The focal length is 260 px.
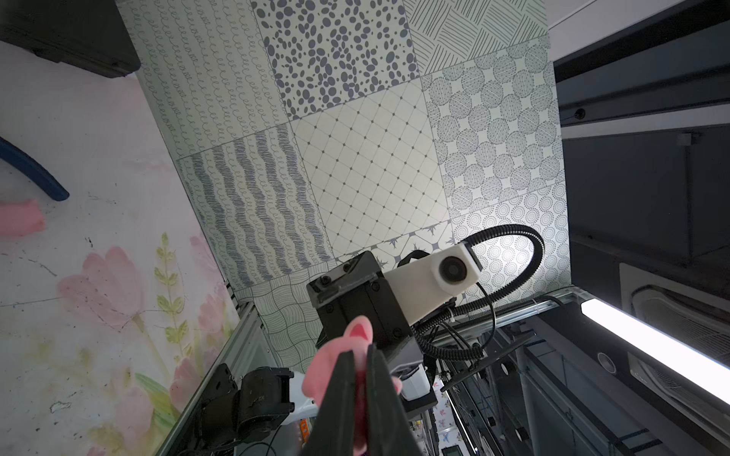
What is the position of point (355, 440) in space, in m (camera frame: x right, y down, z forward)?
(-0.001, 0.055, 0.069)

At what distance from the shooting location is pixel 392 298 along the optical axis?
0.220 meters

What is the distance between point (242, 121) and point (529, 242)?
0.856 meters

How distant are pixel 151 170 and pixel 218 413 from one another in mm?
423

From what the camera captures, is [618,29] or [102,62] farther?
[618,29]

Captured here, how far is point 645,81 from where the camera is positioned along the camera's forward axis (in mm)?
2017

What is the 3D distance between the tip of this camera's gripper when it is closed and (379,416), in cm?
3.0

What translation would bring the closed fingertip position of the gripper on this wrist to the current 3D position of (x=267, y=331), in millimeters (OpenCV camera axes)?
(-273, 252, 662)

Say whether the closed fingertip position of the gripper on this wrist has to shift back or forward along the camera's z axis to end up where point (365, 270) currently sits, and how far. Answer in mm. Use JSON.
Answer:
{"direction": "forward", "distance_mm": 107}

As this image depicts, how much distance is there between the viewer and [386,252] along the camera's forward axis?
726mm

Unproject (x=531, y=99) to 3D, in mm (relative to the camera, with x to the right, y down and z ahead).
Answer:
(447, -298, 665)

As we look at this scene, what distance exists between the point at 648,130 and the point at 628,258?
0.871 m

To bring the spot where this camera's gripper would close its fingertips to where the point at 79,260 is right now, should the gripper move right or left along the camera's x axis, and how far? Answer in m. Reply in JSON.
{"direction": "left", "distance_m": 0.352}

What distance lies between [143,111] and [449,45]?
0.692 meters

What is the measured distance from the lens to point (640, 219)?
6.713 feet

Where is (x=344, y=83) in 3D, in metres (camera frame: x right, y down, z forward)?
(-0.038, -0.319, 0.627)

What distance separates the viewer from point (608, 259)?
7.106 ft

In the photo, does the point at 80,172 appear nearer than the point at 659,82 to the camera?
Yes

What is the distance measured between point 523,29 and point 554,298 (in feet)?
2.307

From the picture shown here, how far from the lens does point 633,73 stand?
2069mm

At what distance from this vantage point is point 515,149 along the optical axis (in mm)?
690

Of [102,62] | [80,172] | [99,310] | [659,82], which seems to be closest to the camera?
[99,310]

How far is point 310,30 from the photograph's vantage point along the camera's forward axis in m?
0.602

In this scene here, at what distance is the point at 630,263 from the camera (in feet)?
5.892

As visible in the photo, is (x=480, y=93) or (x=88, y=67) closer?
(x=88, y=67)

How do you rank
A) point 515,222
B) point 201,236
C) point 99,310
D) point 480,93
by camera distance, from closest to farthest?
point 99,310 < point 201,236 < point 480,93 < point 515,222

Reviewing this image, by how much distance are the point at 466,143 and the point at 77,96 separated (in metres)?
0.763
